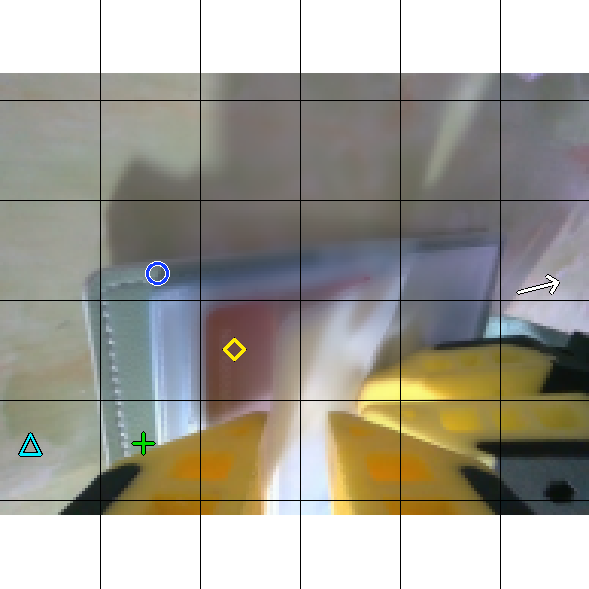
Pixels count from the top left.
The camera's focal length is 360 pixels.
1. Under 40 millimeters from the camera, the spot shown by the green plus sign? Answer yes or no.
no
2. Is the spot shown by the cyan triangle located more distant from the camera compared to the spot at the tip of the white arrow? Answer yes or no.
no
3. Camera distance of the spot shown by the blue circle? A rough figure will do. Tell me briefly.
Roughly 77 millimeters.
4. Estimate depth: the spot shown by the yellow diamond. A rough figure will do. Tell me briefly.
88 millimeters.
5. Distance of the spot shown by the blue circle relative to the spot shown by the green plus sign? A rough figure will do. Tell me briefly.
~44 millimeters
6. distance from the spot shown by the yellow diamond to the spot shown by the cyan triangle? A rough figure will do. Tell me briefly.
approx 48 millimeters
